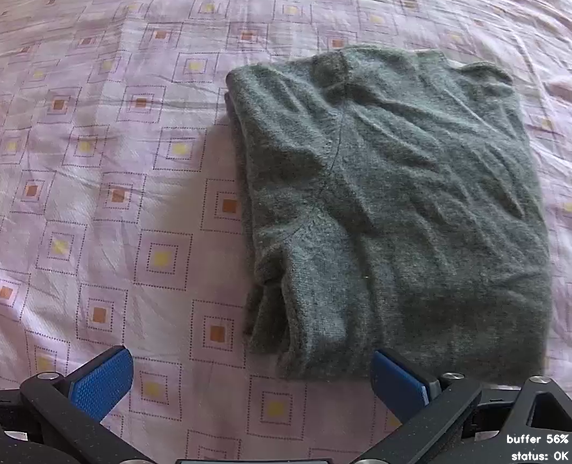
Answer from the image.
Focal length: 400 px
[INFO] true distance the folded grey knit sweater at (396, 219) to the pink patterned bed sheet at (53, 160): 26 cm
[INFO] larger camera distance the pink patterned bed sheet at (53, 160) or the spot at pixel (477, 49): the spot at pixel (477, 49)
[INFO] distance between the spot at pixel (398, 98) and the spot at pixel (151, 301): 23 cm
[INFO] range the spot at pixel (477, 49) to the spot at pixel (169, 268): 35 cm
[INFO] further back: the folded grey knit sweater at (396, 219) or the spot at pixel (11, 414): the folded grey knit sweater at (396, 219)
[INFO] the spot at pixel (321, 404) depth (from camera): 22 cm
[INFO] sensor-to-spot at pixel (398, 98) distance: 29 cm
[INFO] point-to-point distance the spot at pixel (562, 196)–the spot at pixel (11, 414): 37 cm
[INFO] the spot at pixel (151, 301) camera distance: 24 cm
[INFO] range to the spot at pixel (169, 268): 25 cm
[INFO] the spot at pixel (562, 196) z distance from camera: 28 cm
